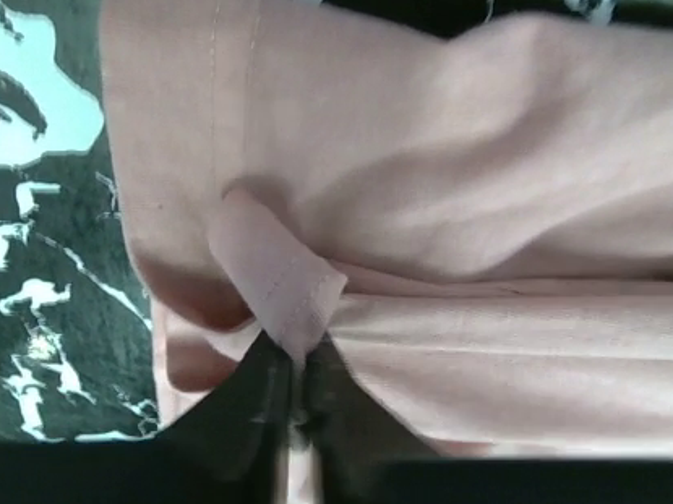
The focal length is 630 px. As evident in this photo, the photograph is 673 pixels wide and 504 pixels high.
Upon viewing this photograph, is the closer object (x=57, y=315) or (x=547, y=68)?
(x=547, y=68)

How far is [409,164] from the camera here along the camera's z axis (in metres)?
0.119

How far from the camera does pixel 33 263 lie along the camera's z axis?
155 mm

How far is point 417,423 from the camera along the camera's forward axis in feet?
0.295

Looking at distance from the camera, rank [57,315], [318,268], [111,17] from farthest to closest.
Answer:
1. [57,315]
2. [318,268]
3. [111,17]

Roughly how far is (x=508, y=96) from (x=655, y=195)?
3.8 cm

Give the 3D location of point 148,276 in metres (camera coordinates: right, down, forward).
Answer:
(-0.042, 0.005, 0.139)

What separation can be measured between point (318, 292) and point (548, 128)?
0.053 metres

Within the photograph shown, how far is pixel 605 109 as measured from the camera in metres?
0.110

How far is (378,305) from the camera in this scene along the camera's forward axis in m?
0.136

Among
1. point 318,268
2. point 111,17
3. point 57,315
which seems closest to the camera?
point 111,17

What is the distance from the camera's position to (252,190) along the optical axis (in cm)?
12.5

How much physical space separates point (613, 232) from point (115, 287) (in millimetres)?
118

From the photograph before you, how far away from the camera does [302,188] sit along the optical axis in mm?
124

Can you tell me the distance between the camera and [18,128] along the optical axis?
12.8 cm

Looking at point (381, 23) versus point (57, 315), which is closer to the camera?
point (381, 23)

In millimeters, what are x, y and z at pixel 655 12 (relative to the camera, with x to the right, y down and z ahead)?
(56, -42, 113)

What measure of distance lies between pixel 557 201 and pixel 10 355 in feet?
0.514

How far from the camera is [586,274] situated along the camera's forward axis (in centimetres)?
13.8

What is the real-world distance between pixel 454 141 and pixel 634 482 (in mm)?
89

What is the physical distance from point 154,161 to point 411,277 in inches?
2.28

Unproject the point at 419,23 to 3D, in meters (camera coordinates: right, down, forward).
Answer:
(0.015, -0.041, 0.114)

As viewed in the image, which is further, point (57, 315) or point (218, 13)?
point (57, 315)
